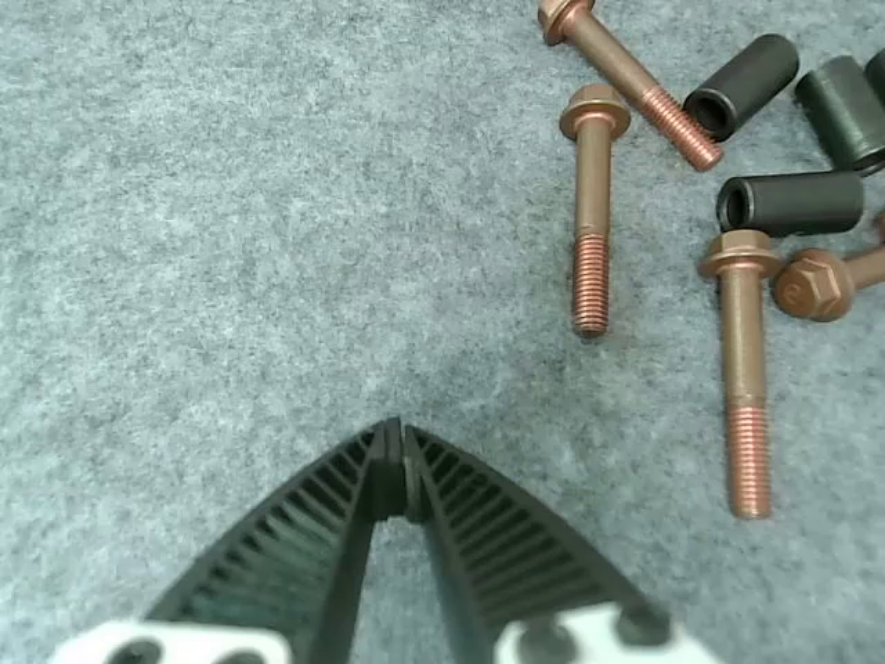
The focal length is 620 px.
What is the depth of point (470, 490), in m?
0.106
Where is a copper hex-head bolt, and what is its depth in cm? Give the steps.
Pixel: (741, 259)
Edge pixels: (730, 501), (741, 230)
Apparent span = sqrt((741 - 730)^2 + (501 - 230)^2) = 271 px
Real span ≈ 7.1 cm
Distance from the camera = focal length * real span / apparent span = 620 * 7.1 / 271 = 16.2 cm
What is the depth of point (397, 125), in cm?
19.5
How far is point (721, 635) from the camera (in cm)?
14.8
